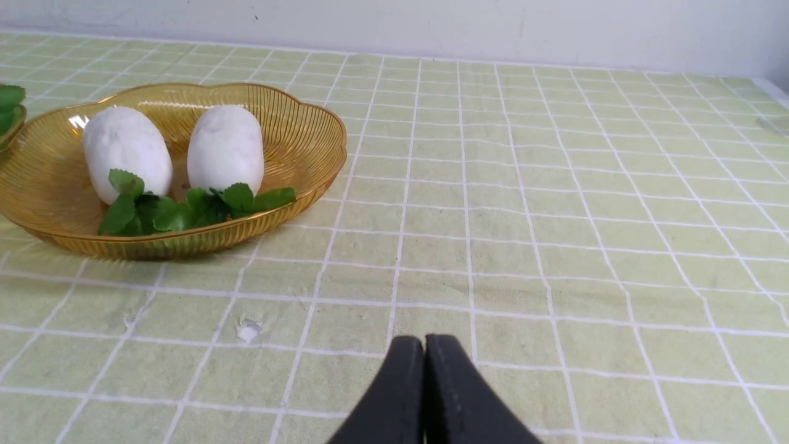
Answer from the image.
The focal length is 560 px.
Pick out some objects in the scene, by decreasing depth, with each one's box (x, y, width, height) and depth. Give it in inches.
- green leaf: [0, 85, 26, 27]; 17.8 in
- green leaf: [0, 110, 16, 26]; 17.2 in
- amber glass bowl: [0, 83, 347, 177]; 16.1 in
- white oval object: [187, 105, 77, 89]; 15.5 in
- white oval object: [83, 107, 90, 98]; 15.3 in
- green leaf: [186, 188, 45, 40]; 14.5 in
- green leaf: [253, 187, 43, 25]; 14.5 in
- green leaf: [219, 183, 36, 29]; 14.2 in
- green leaf: [135, 193, 26, 42]; 14.2 in
- green leaf: [108, 169, 37, 30]; 13.9 in
- green leaf: [153, 198, 41, 34]; 13.9 in
- green leaf: [99, 194, 37, 41]; 13.4 in
- green leaf: [117, 215, 27, 22]; 13.3 in

